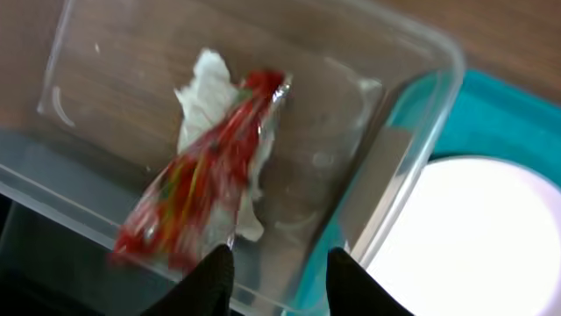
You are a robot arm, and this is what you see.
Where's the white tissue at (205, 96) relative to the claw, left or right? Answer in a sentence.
Relative to my fingers, the white tissue at (205, 96) is on my left.
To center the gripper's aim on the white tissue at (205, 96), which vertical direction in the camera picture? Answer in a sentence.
In image space, the end effector points at the white tissue at (205, 96) after moving up.
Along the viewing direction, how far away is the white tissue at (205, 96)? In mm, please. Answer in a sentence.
The distance between the lens and the white tissue at (205, 96) is 215 mm.
